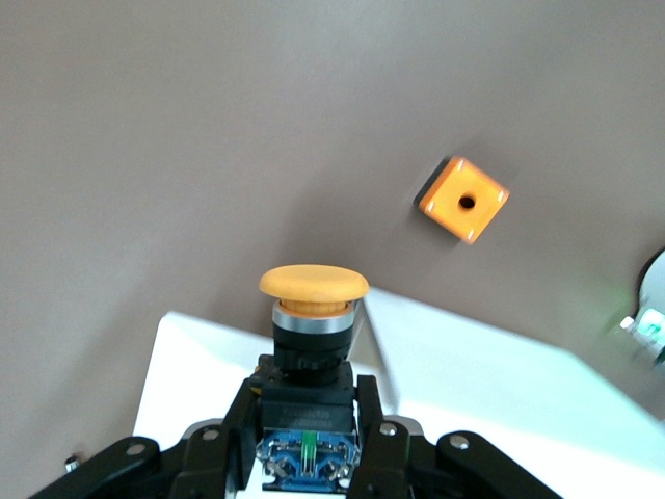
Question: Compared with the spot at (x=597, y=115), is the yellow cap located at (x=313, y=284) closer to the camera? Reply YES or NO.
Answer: YES

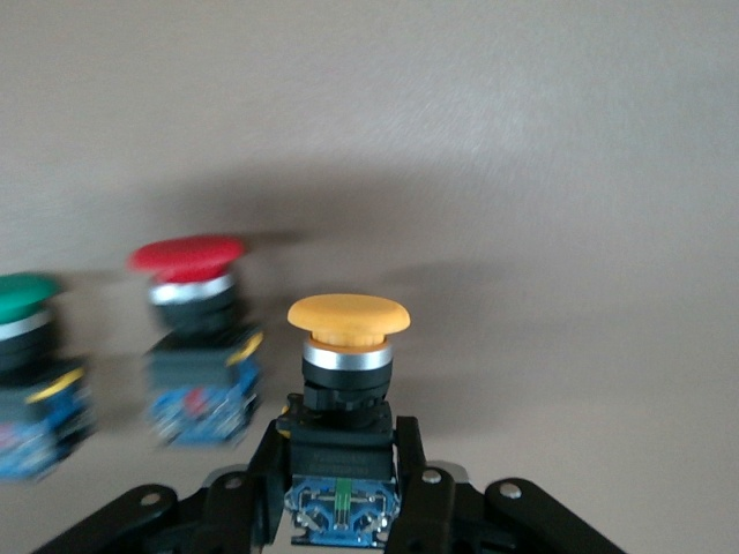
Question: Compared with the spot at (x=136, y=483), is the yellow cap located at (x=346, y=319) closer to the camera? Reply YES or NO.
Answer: YES

